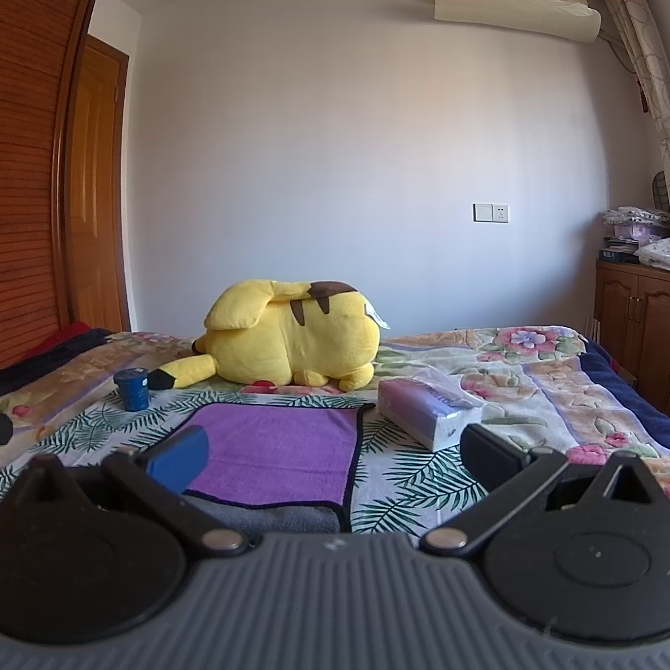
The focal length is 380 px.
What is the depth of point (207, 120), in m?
1.632
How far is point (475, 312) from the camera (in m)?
1.691
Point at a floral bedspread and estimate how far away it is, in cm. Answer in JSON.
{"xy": [533, 385], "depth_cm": 70.9}
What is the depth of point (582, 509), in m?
0.057
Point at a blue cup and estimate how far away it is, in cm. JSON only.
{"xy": [132, 382], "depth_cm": 59.1}
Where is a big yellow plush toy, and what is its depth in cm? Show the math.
Pixel: (281, 333)
Endpoints: (267, 380), (268, 280)
Size in the image = sqrt((268 - 267)**2 + (380 - 280)**2) = 100 px
Physical size ~ 21.0 cm
Distance = focal length * physical size / size in the image = 380 * 21.0 / 100 = 79.8 cm
